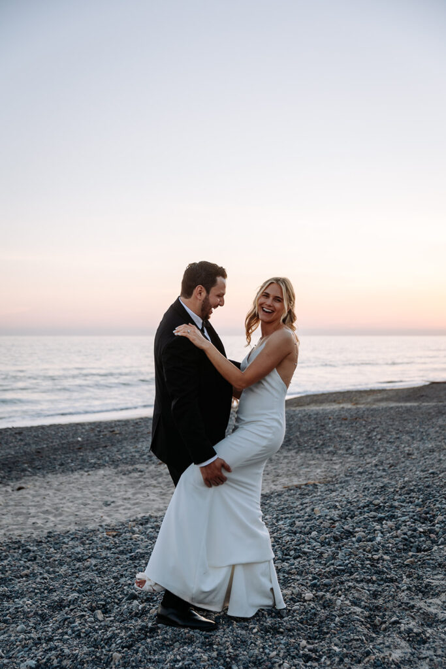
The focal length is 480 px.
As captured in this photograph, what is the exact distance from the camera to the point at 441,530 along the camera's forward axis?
533cm

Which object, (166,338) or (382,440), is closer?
(166,338)

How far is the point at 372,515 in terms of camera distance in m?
6.04

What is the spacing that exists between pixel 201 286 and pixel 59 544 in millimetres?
4481

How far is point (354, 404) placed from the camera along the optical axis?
2125 cm

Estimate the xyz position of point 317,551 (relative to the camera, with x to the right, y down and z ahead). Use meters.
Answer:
(1.00, 2.31, 5.13)

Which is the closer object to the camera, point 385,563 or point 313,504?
point 385,563

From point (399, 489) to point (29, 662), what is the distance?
5.49 m

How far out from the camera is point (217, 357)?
3.45 meters

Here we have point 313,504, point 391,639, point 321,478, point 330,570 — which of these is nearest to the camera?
point 391,639

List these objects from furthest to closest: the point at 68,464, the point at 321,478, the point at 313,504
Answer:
the point at 68,464
the point at 321,478
the point at 313,504

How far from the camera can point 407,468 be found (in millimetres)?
8742

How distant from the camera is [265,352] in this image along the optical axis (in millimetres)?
3709

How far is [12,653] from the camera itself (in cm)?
353

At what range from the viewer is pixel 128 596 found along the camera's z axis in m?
4.46

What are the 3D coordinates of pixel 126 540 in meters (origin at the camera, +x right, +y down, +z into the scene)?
(-1.25, 2.68, 6.24)

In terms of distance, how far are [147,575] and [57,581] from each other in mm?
1963

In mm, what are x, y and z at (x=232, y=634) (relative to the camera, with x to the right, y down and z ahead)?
(67, 2204, 3529)

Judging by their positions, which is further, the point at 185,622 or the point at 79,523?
the point at 79,523

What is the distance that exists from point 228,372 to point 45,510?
19.3 feet

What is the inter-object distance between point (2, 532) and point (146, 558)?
2.48m

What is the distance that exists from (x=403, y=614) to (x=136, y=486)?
6404 millimetres

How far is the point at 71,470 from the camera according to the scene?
10938mm
